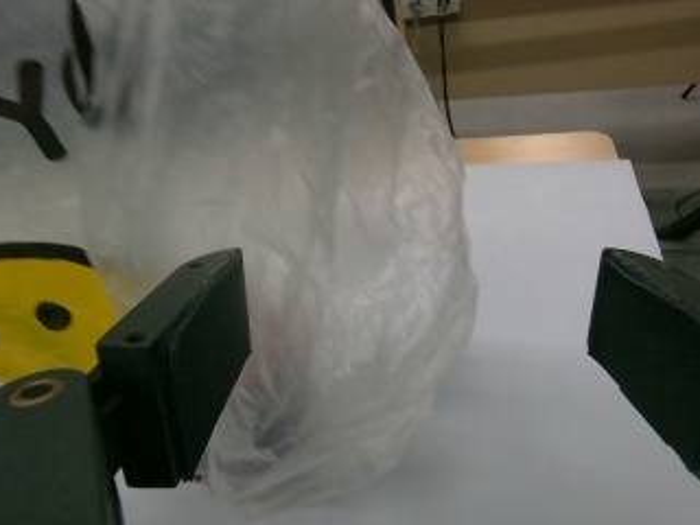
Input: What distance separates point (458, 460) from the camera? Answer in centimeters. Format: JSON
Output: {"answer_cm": 21.9}
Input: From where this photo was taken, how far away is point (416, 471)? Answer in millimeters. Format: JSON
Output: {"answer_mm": 221}
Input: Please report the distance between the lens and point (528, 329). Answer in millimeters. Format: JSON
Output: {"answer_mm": 272}
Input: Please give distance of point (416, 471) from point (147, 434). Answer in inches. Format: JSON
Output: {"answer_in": 6.9}
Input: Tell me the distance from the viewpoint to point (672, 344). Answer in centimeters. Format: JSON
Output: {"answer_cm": 7.4}
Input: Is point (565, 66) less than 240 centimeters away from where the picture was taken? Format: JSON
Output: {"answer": true}
